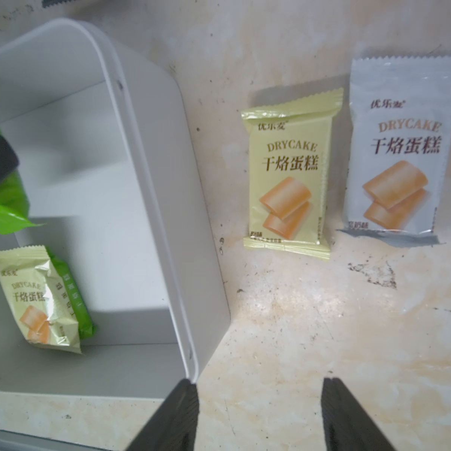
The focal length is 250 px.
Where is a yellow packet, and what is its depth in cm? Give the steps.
Location: (34, 300)
Endpoints: (17, 248), (61, 349)
Size in pixels = √((61 - 17)² + (349 - 248)²) = 110 px
Physical size ≈ 7.9 cm
Depth = focal length × physical size / size in pixels = 250 × 7.9 / 110 = 18.0 cm
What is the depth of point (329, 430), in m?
0.083
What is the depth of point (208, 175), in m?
0.167
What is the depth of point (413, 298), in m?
0.154
